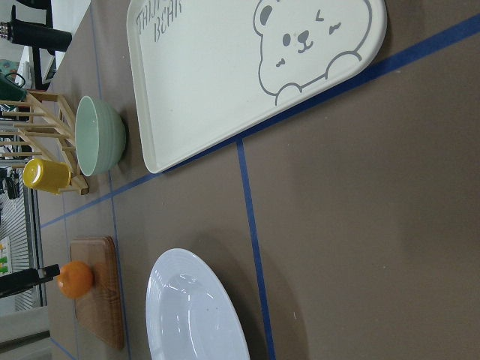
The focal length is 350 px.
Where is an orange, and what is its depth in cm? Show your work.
Location: (76, 277)
Edge pixels: (67, 263), (83, 294)
Size in pixels = sqrt((83 - 67)^2 + (294 - 263)^2) = 35 px
Physical size: about 7.4 cm
Distance = focal length * physical size / size in pixels = 350 * 7.4 / 35 = 74.0 cm
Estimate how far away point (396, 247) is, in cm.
23.4
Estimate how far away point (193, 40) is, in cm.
40.9
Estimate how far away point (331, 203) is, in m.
0.273
